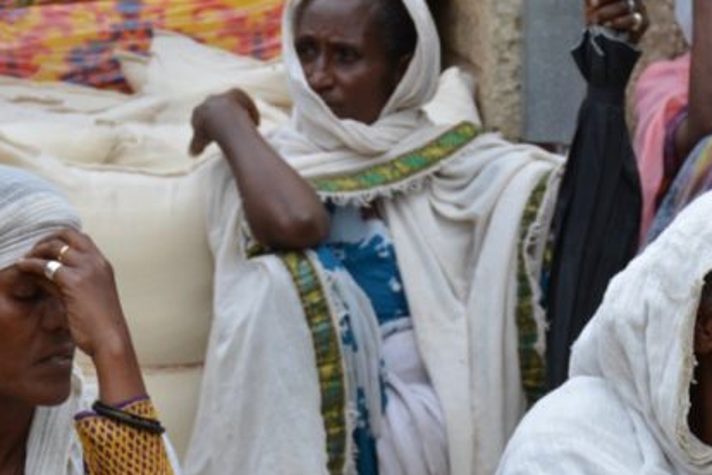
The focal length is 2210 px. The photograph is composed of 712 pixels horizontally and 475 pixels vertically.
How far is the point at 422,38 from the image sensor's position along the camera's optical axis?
5.05 metres

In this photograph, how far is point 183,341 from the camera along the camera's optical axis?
5185mm

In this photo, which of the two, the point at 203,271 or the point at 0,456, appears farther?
the point at 203,271

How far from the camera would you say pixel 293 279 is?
4845 millimetres

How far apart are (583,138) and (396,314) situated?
0.69 m

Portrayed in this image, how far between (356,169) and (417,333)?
0.40m

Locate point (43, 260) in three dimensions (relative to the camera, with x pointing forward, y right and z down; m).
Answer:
(3.06, -0.42, 0.03)

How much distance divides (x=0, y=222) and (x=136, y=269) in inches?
80.8

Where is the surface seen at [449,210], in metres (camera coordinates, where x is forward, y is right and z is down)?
(5.03, 0.21, -0.06)

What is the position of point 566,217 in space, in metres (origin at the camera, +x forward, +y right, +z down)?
(4.61, 0.44, -0.04)

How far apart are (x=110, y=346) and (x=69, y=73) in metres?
3.35

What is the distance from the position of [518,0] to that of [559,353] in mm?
1689

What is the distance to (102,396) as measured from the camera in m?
3.03

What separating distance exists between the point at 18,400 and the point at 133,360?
7.3 inches

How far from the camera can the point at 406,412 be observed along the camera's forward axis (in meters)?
4.90

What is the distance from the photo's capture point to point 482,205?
16.4 ft

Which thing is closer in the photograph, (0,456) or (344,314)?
(0,456)

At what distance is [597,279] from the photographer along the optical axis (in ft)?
15.0

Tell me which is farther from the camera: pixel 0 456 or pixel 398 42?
pixel 398 42

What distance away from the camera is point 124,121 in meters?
5.82

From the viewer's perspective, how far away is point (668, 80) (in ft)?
18.1
